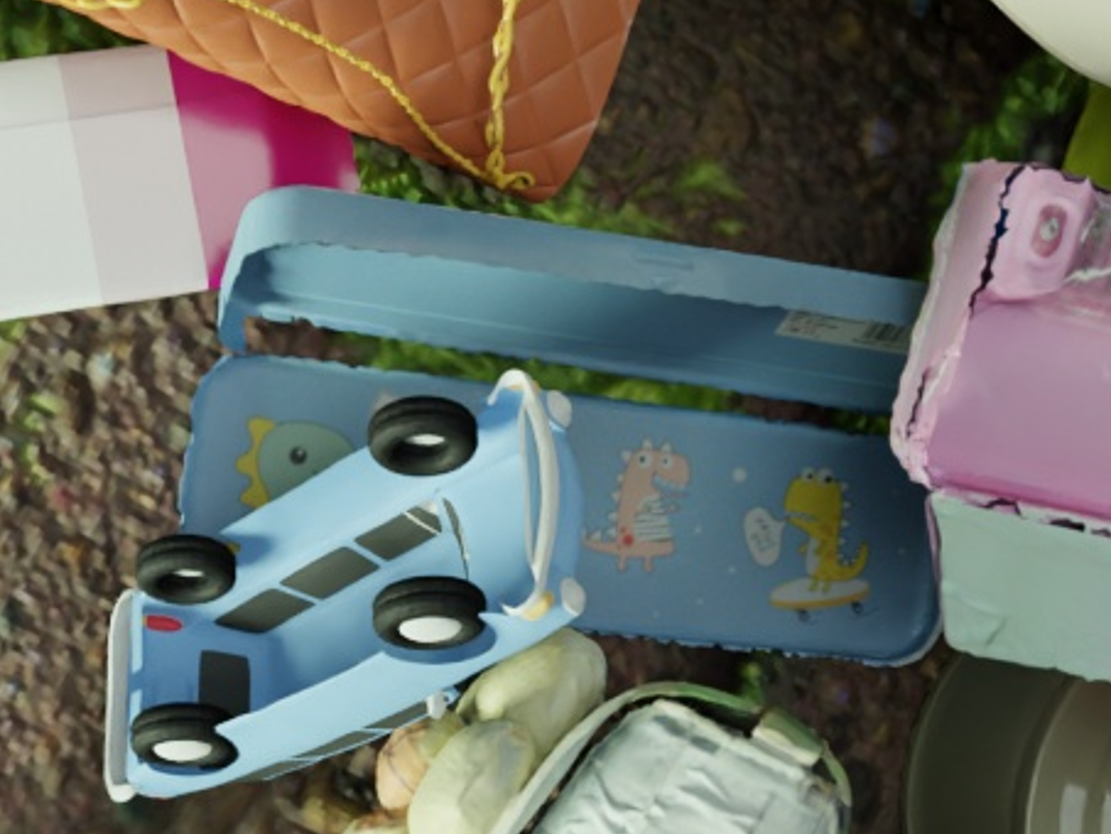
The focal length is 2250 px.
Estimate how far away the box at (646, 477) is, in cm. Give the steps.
Edges: (190, 414), (931, 530)
Actual size ≈ 19.3 cm
Apparent size = √((931 - 190)² + (530 - 414)²) = 750 px
Depth = focal length · actual size / apparent size = 2250 · 19.3 / 750 = 57.9 cm
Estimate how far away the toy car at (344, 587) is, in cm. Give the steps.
Edges: (105, 732), (573, 457)
Actual size ≈ 12.4 cm
Apparent size = √((573 - 105)² + (732 - 457)²) = 543 px
Depth = focal length · actual size / apparent size = 2250 · 12.4 / 543 = 51.4 cm
